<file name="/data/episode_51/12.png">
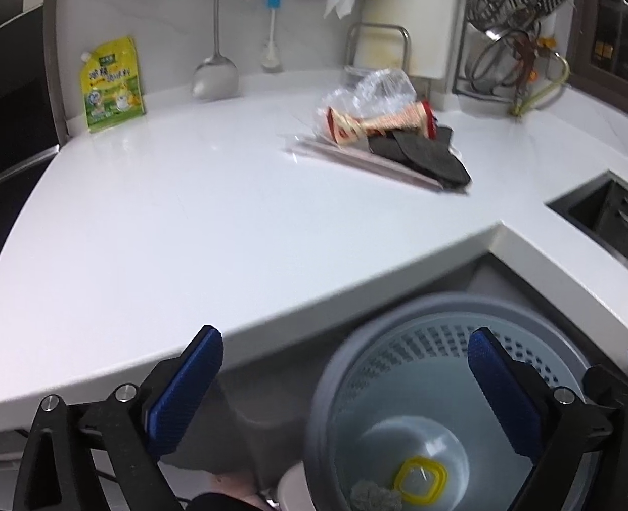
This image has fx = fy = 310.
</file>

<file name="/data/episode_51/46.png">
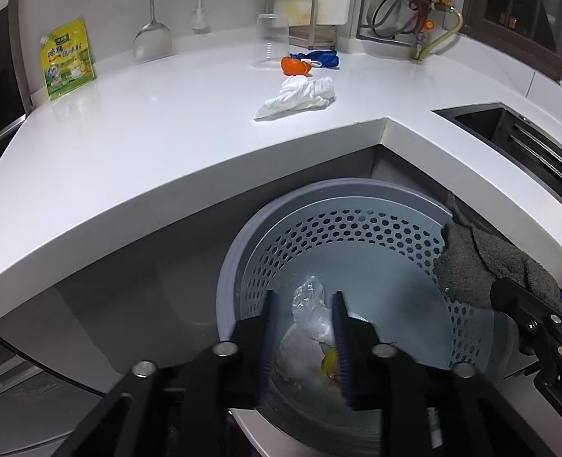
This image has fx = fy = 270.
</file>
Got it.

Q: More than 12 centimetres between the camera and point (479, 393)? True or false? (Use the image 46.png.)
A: false
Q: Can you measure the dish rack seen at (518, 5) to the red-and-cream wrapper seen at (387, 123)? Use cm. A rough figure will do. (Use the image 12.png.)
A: approximately 51 centimetres
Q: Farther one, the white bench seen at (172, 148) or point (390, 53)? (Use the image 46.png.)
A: point (390, 53)
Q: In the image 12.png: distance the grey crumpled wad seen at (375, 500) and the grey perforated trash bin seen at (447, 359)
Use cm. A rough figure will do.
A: approximately 21 centimetres
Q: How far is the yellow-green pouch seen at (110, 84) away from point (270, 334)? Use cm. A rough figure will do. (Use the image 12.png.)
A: approximately 60 centimetres
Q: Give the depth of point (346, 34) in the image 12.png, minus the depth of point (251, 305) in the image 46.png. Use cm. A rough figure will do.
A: 37 centimetres
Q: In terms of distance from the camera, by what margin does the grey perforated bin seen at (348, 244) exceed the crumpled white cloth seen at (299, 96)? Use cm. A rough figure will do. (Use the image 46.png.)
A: approximately 10 centimetres
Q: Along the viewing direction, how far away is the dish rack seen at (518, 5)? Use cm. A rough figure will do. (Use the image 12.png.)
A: approximately 37 centimetres
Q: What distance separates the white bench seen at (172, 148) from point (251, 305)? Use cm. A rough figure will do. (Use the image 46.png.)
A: approximately 16 centimetres
